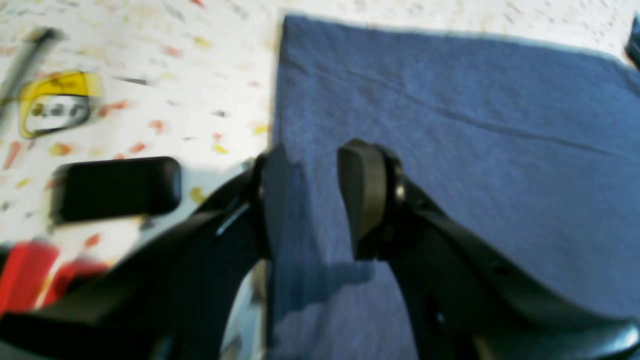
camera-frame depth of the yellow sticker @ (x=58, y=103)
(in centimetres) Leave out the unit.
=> 19.1
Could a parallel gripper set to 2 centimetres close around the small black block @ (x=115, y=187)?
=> No
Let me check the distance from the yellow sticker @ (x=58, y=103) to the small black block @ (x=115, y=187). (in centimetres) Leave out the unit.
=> 8.3
